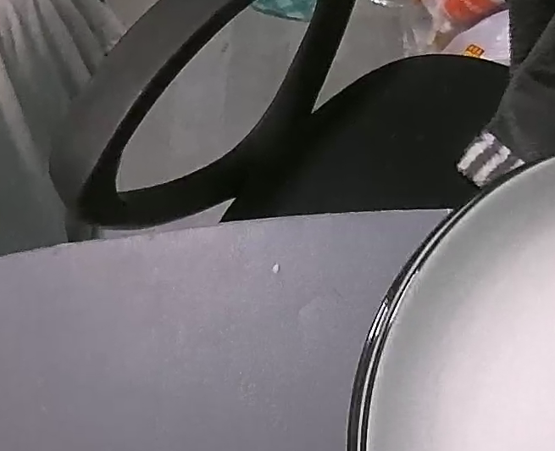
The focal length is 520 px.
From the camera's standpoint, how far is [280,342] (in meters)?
0.162

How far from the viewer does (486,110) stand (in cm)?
42.1

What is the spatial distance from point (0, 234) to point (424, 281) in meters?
0.719

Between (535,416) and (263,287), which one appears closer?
(535,416)

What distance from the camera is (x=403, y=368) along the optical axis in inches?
4.39

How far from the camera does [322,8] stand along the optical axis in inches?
16.25

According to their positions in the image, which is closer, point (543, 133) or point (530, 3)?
point (530, 3)

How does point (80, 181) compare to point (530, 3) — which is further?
point (530, 3)

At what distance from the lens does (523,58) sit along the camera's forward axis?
15.45 inches

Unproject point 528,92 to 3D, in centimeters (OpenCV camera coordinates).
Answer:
(19.9, -12.3, 39.6)

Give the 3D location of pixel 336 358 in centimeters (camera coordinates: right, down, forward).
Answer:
(1.8, 4.1, 15.7)

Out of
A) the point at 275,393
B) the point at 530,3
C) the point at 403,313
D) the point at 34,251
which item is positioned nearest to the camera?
the point at 403,313

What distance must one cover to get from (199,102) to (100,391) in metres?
0.931

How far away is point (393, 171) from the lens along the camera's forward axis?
1.348 feet

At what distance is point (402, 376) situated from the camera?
0.111m

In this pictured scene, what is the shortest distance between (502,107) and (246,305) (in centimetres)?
33.7

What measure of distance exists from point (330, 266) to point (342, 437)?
2.16 inches

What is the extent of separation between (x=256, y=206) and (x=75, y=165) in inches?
6.67

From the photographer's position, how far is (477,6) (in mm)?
794

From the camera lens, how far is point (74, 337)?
17.4 cm

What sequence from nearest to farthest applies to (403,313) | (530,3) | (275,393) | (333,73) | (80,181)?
(403,313), (275,393), (80,181), (530,3), (333,73)

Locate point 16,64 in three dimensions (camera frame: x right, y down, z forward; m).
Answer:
(-0.416, -0.275, 0.724)

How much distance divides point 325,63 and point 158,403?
34.7 cm
